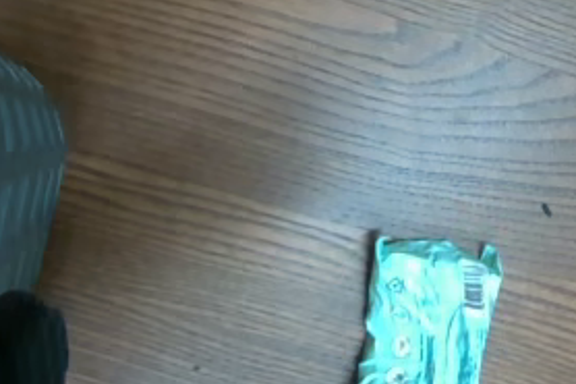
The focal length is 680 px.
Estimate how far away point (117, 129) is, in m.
0.37
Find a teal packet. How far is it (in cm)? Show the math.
Location: (432, 283)
Opposite edges: (366, 348), (481, 362)
Span in pixels = √((481 − 366)² + (362 − 348)²) = 116 px
True span ≈ 6.4 cm
Depth = focal length × true span / span in pixels = 680 × 6.4 / 116 = 37.5 cm
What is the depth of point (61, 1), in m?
0.37
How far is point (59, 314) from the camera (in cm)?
36.3
